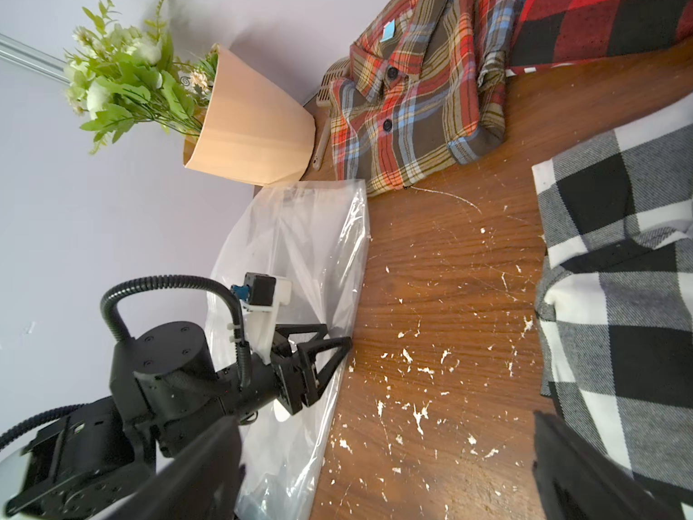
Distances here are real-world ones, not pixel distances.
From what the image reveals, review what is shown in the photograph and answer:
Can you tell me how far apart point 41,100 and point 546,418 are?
89.1 cm

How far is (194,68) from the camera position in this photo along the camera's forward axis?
1.736 feet

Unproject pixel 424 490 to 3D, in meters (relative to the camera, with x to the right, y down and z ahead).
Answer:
(0.073, 0.200, 0.281)

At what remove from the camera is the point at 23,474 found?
9.74 inches

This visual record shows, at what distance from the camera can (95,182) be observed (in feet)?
2.165

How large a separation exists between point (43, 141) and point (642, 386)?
912mm

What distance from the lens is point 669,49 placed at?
208 millimetres

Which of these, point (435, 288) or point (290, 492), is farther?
point (290, 492)

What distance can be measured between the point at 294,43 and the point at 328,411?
52.4 cm

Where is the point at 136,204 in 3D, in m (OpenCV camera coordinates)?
(-0.472, -0.117, 0.710)

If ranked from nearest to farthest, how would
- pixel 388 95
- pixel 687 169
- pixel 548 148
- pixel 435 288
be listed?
pixel 687 169 < pixel 548 148 < pixel 435 288 < pixel 388 95

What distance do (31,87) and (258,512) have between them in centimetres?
80.7

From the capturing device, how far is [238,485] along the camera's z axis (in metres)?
0.103

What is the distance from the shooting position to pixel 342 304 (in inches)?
16.57

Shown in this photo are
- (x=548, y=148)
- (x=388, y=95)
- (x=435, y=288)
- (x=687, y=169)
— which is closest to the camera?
(x=687, y=169)

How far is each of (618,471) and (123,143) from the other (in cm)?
89.1

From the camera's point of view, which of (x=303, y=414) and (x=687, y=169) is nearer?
(x=687, y=169)

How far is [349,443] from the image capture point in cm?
36.4

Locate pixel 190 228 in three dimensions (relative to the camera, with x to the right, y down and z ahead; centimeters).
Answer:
(-38.9, -7.5, 78.6)

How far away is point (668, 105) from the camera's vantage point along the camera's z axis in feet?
0.667

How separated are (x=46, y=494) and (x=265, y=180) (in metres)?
0.480

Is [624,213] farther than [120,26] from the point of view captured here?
No

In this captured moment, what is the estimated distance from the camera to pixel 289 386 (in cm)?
34.1
